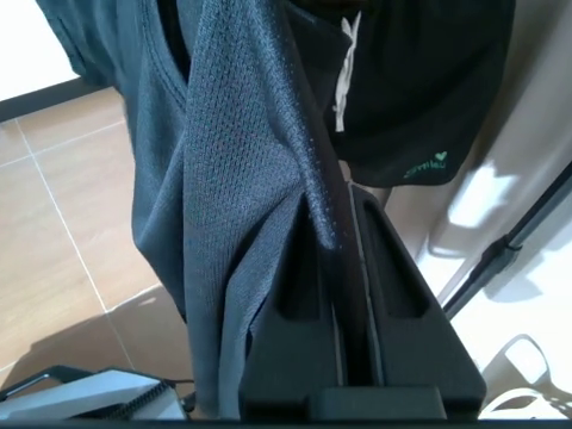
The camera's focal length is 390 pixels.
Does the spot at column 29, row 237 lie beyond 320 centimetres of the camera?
no
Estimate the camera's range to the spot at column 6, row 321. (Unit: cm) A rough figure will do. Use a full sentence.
From the lens, the spot at column 6, row 321 is about 118 centimetres away.
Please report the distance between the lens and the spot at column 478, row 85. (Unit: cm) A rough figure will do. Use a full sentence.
The spot at column 478, row 85 sits 56 centimetres from the camera.
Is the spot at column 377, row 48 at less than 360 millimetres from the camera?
no
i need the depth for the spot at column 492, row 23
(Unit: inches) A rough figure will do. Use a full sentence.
In camera coordinates, the spot at column 492, row 23 has a depth of 20 inches.
